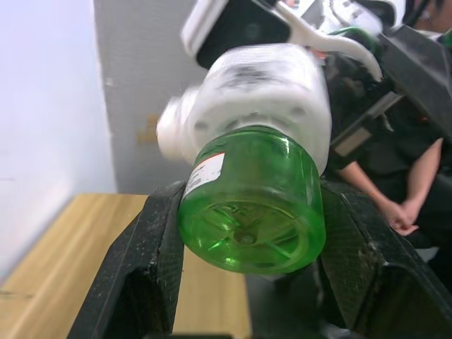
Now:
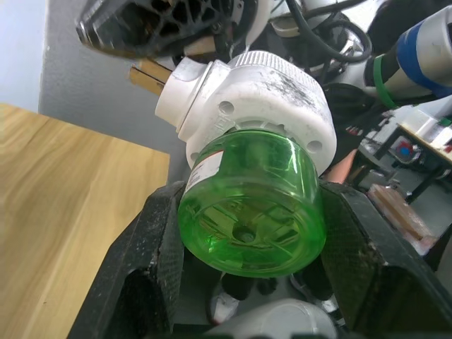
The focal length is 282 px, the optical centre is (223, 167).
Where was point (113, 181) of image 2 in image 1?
hidden
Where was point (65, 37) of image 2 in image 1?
[121, 121]
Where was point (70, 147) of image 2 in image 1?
hidden
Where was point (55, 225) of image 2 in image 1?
hidden
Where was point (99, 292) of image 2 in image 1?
on the gripper
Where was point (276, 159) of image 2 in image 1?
moved
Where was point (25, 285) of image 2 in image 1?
out of view
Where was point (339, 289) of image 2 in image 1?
on the gripper
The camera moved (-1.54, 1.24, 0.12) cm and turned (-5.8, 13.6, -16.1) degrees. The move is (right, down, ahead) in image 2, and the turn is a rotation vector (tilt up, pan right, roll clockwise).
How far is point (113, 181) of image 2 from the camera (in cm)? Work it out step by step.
Same point in image 1: hidden, so can't triangulate
Depth by eye: about 40.0 cm
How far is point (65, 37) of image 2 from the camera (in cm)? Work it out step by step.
Same point in image 1: (121, 121)
Lens distortion: small
Without the rotation = (121, 121) rotated by (5.8, -13.6, 16.1) degrees = (58, 43)
Disparity in x = 58 - 65 = -7 px, too small to triangulate
Depth by eye: about 59.2 cm
